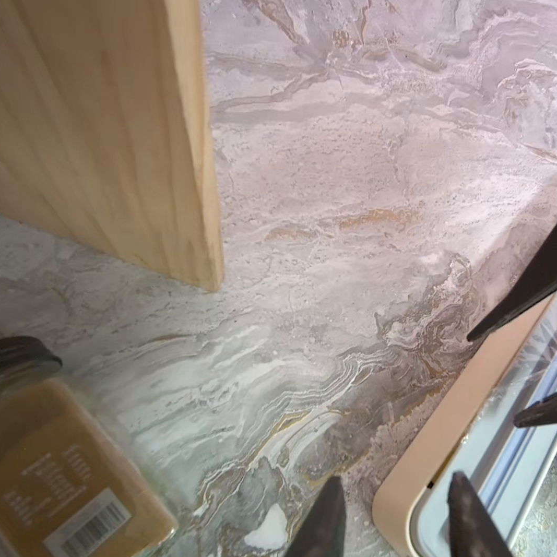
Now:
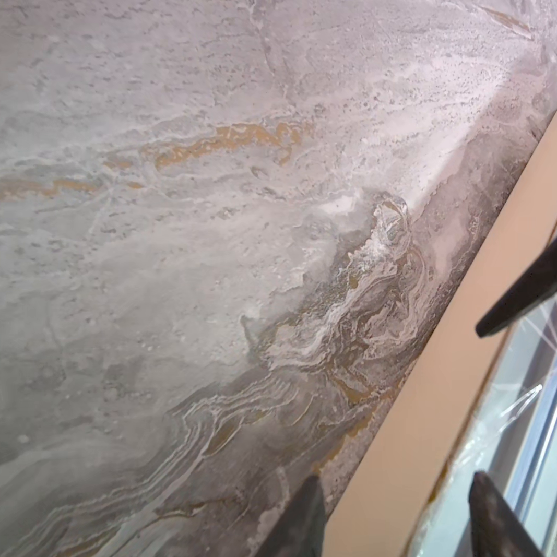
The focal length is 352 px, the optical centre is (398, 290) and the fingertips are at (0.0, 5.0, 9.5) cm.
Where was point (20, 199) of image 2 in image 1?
[282, 238]
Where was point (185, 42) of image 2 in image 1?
[356, 165]
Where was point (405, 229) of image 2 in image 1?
[468, 277]
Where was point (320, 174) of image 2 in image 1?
[420, 239]
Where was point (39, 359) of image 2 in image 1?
[284, 315]
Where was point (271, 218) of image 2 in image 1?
[393, 261]
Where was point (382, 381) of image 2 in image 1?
[450, 367]
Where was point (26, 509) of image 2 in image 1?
[274, 387]
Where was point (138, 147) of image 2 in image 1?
[332, 218]
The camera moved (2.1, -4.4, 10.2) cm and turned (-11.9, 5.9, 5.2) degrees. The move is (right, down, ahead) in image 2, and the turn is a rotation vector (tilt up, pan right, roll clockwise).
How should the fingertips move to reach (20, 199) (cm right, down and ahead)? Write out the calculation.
In image 1: (282, 238)
Lens distortion: small
With the camera's turn undone = (282, 238) rotated by (11.9, -5.9, -5.2) degrees = (224, 170)
Shift in x = 224 - 20 = 204 px
Pixels from centre = 224 - 398 = -174 px
Depth = (focal length × move right - pixels from centre × move ahead) / shift = (352 × 2.1 - (-174) × 10.2) / 204 = (739.2 - (-1774.8)) / 204 = 2514 / 204 = 12.3 cm
Right of the camera ≈ -13.3 cm
Down from the camera ≈ -3.0 cm
Offset = (right, down, depth) - fingertips = (-13.3, -3.0, 12.3) - (0.0, 5.0, 9.5) = (-13.3, -8.0, 2.8) cm
Would the fingertips close on that exact spot? no
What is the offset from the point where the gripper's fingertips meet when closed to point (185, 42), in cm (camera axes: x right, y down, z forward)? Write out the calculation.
In image 1: (356, 165)
Lens distortion: small
With the camera's turn undone = (356, 165) rotated by (11.9, -5.9, -5.2) degrees = (296, 78)
Shift in x = 296 - 185 = 111 px
Pixels from centre = 296 - 398 = -102 px
Depth = (focal length × move right - pixels from centre × move ahead) / shift = (352 × 2.1 - (-102) × 10.2) / 111 = (739.2 - (-1040.4)) / 111 = 1779.6 / 111 = 16.0 cm
Right of the camera ≈ -9.7 cm
Down from the camera ≈ -10.6 cm
Offset = (right, down, depth) - fingertips = (-9.7, -10.6, 16.0) - (0.0, 5.0, 9.5) = (-9.7, -15.6, 6.5) cm
Would the fingertips close on that exact spot? no
